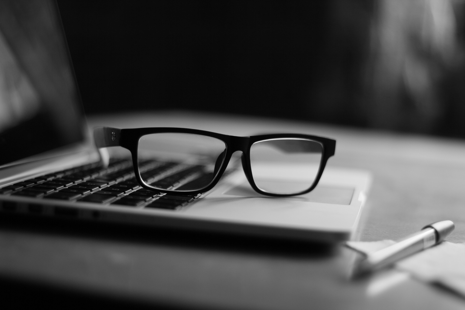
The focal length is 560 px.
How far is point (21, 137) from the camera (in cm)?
36.5
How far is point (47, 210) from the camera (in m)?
0.284
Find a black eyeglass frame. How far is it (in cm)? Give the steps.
Location: (229, 142)
Edges: (95, 142), (326, 160)
Span in the image = sqrt((326 - 95)^2 + (160 - 142)^2) = 232 px
True span: about 14.1 cm
Depth = focal length * true span / span in the image = 560 * 14.1 / 232 = 34.0 cm
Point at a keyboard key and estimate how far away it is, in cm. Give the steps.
Location: (98, 198)
Edges: (79, 199), (116, 198)
Span in the image = sqrt((116 - 79)^2 + (199 - 198)^2) = 37 px
True span: about 1.9 cm
Depth = focal length * true span / span in the image = 560 * 1.9 / 37 = 28.8 cm
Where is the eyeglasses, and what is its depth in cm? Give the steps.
Location: (213, 158)
Edges: (96, 143), (324, 164)
Span in the image = sqrt((324 - 96)^2 + (164 - 143)^2) = 229 px
True span: about 14.9 cm
Depth = focal length * true span / span in the image = 560 * 14.9 / 229 = 36.4 cm
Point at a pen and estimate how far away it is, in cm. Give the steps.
Location: (405, 247)
Edges: (353, 273), (453, 224)
Span in the image = sqrt((453 - 353)^2 + (273 - 224)^2) = 111 px
True span: about 5.4 cm
Depth = focal length * true span / span in the image = 560 * 5.4 / 111 = 27.2 cm
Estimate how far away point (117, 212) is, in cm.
27.9
